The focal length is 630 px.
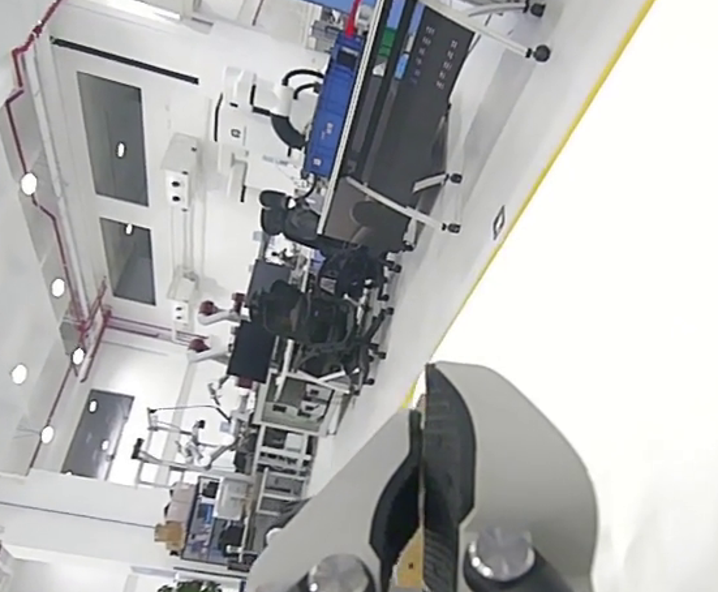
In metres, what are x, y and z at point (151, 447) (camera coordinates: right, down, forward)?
(-1.951, 1.399, 5.910)

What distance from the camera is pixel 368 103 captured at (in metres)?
3.090

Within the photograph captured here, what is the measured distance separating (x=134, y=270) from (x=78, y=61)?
74.27 inches

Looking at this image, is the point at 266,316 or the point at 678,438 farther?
the point at 266,316

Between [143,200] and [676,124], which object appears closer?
[676,124]

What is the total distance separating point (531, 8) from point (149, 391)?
487.2 cm

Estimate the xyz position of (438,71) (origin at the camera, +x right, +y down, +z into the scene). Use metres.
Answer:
(0.377, -1.013, 2.967)

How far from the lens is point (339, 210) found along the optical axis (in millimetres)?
3892

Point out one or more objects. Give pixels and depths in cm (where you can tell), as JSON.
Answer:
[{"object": "key", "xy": [407, 563]}, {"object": "bright factory hall", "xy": [276, 274], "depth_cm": 515.6}]

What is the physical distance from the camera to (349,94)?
303.0 cm

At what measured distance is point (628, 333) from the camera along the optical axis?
1.065 feet

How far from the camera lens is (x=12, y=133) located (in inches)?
201.38

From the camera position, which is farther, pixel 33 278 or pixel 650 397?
pixel 33 278

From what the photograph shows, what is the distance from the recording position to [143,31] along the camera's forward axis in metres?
5.290

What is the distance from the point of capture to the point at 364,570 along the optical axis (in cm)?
8.1

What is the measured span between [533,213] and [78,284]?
254.71 inches

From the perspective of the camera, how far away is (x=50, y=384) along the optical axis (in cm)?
605.8

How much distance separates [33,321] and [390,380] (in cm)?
361.1
